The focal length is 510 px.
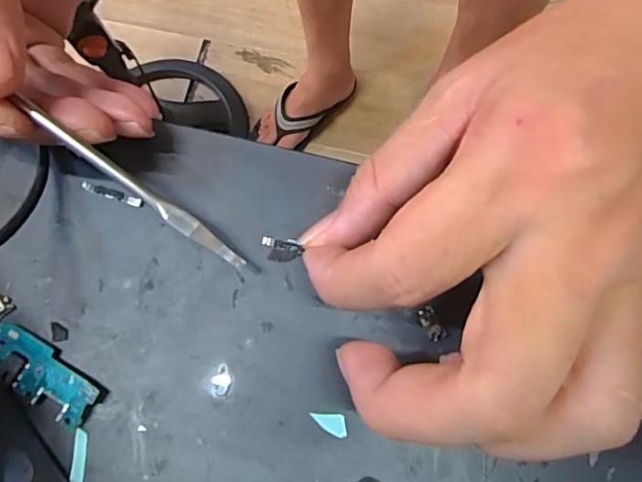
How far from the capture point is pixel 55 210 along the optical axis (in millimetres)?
198

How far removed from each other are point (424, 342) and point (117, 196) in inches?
4.93

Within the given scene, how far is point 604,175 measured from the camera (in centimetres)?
11.4

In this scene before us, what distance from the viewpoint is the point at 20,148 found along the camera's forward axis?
0.670 ft

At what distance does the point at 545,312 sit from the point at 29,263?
0.573ft

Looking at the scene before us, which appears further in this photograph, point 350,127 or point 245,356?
point 350,127

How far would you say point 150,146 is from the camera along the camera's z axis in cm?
20.1

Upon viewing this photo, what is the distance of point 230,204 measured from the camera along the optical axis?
0.639 feet

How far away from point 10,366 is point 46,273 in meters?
0.033

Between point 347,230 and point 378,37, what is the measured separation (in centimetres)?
101.5

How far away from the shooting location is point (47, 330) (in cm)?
18.5

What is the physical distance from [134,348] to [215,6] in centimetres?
109.1

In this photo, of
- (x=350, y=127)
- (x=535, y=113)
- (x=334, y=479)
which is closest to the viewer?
(x=535, y=113)

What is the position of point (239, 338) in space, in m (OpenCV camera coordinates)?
(-0.028, 0.034, 0.181)

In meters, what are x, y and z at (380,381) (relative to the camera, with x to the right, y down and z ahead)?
(0.016, 0.036, 0.132)

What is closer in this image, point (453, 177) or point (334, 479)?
point (453, 177)

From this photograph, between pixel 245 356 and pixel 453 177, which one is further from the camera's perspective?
pixel 245 356

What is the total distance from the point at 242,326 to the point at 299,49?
1006 mm

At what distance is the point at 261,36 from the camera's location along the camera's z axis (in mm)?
1107

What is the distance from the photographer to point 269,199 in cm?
19.4

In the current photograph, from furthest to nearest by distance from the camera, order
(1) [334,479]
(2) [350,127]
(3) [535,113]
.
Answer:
(2) [350,127]
(1) [334,479]
(3) [535,113]

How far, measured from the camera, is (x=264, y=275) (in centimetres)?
18.6

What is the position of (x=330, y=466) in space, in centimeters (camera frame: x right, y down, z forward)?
(0.3, 7.4, 16.7)
